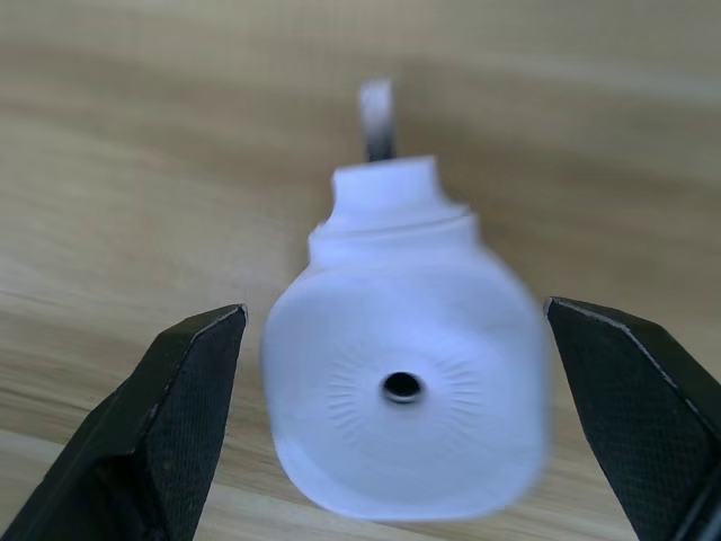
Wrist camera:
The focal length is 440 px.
### Tell me the width of the white mosquito repellent heater in the real world.
0.048 metres.

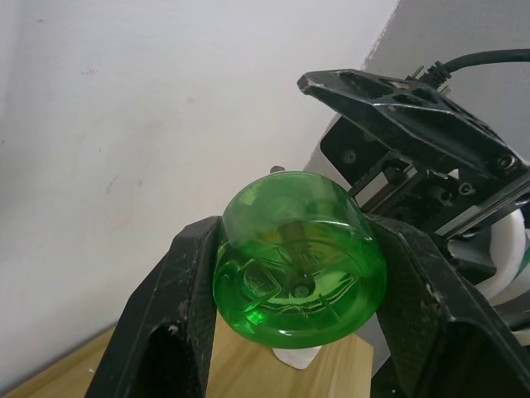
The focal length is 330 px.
### Tell me the width of the green liquid bottle in the real world.
0.041 metres.

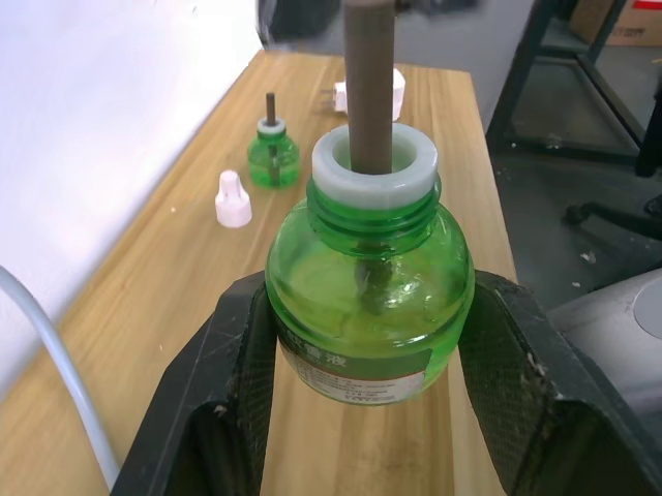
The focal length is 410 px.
### Tell me the width of the white cap in the real world.
0.025 metres.

